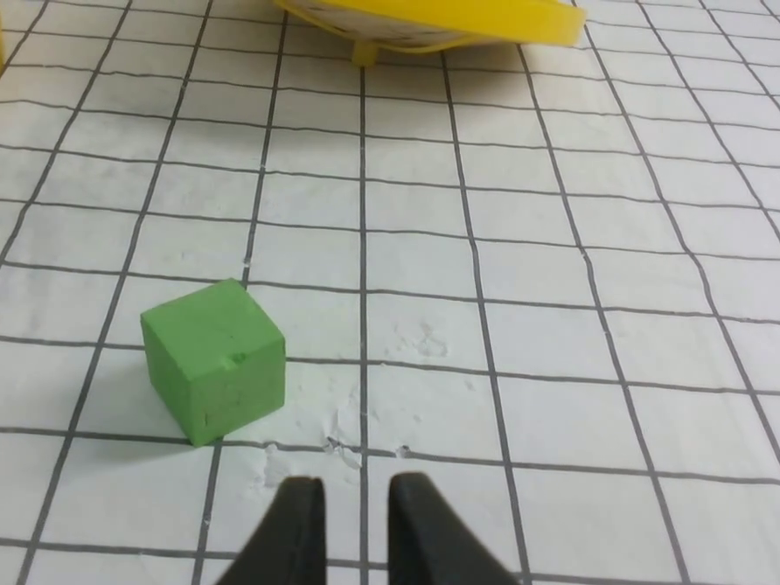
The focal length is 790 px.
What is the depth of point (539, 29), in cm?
36.7
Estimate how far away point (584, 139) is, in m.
0.412
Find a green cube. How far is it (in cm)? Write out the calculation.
Location: (214, 342)
Edge pixels: (186, 295), (248, 422)
Size in the image = sqrt((248 - 186)^2 + (422 - 295)^2) = 141 px
Actual size ≈ 4.7 cm
Depth = focal length * actual size / size in the image = 790 * 4.7 / 141 = 26.3 cm
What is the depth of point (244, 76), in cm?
43.6
